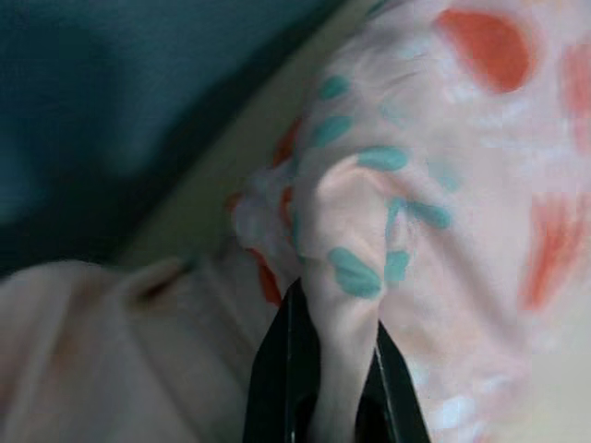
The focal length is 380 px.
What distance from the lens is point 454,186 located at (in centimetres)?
10.8

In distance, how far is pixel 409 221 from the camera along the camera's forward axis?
0.348 ft

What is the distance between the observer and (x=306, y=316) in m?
0.08

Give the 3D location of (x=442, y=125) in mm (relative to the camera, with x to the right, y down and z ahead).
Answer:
(45, -30, 118)

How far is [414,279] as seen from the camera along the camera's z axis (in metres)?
0.10

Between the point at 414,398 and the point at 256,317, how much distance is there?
61 mm

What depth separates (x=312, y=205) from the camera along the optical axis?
0.08 metres

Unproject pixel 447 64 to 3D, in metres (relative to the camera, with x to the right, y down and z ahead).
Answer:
(0.053, -0.055, 0.134)

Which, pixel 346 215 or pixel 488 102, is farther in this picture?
pixel 488 102

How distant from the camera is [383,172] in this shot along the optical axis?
0.10 m

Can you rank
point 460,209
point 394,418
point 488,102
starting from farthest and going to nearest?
point 488,102, point 460,209, point 394,418

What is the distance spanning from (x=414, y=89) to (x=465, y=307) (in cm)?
6.9

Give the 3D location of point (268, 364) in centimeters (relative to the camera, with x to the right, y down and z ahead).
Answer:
(-0.6, 2.6, 7.0)

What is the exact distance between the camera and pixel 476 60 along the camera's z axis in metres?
0.14

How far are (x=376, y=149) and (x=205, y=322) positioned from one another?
75 mm

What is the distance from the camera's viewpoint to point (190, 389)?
0.11 m

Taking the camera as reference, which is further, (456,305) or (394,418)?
(456,305)

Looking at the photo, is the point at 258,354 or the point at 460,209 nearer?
the point at 258,354

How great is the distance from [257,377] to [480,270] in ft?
0.26

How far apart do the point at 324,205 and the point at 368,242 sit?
0.01 metres

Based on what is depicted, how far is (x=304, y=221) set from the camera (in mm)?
81

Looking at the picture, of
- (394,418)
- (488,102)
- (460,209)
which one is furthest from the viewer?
(488,102)

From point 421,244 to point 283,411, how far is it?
6.4 centimetres
